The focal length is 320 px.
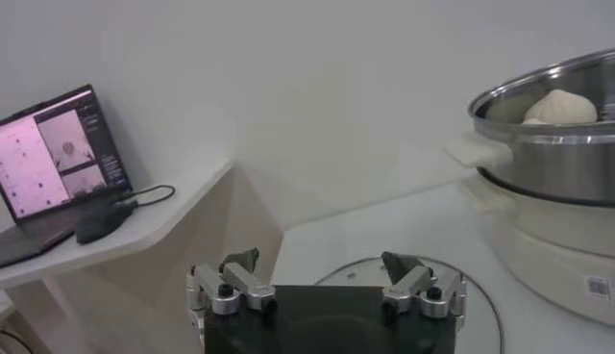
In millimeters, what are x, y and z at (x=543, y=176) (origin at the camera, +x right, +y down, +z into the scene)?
(218, -5, 290)

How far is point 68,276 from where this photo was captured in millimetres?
889

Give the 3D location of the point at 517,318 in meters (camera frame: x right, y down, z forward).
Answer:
(0.238, 0.155, 0.356)

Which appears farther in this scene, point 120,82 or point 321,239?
point 120,82

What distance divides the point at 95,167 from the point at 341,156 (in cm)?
57.1

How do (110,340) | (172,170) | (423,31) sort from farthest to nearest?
1. (110,340)
2. (172,170)
3. (423,31)

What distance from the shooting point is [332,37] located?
25.05 inches

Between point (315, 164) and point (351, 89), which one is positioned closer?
point (351, 89)

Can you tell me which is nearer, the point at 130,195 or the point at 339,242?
the point at 339,242

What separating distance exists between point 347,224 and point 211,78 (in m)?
0.43

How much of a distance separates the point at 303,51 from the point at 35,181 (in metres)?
0.72

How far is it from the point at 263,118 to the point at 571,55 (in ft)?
2.02

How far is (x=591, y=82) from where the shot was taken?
1.407 feet

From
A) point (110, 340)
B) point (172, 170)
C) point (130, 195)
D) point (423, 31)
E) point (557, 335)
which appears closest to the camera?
point (557, 335)

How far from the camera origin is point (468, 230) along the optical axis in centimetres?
52.8

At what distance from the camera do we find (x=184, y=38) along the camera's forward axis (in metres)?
0.67

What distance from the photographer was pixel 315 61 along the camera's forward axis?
65.4 centimetres

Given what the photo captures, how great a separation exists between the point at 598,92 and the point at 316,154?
0.47 m

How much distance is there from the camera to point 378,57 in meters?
0.64

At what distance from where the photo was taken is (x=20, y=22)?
70.0 centimetres

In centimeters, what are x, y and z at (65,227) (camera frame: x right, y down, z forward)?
(-44.4, 8.3, 57.6)

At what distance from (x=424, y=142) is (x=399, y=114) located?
3.21 inches

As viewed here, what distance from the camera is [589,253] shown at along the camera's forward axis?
295mm
